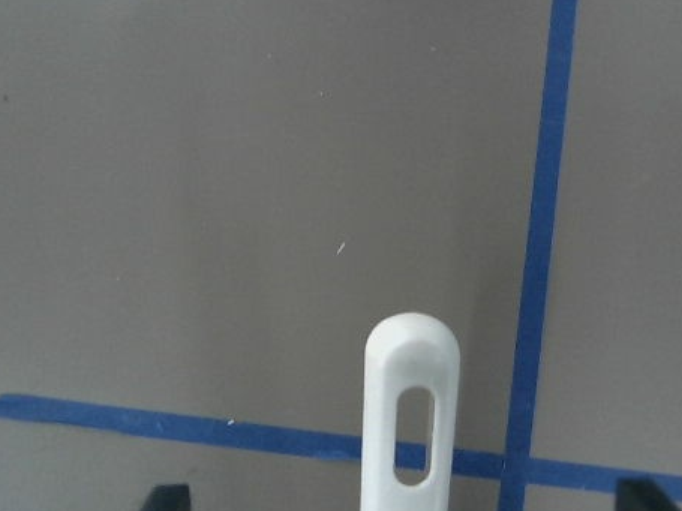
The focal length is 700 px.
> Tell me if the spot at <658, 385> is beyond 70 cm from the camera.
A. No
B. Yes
A
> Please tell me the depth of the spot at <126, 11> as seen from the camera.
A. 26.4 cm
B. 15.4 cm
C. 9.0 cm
A
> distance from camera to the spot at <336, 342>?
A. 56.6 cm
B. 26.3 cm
B
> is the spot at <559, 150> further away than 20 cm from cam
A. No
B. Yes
B
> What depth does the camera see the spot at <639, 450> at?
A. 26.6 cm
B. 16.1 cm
A
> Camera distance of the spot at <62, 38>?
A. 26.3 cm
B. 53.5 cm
A
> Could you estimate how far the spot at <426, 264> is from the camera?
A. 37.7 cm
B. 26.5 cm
B
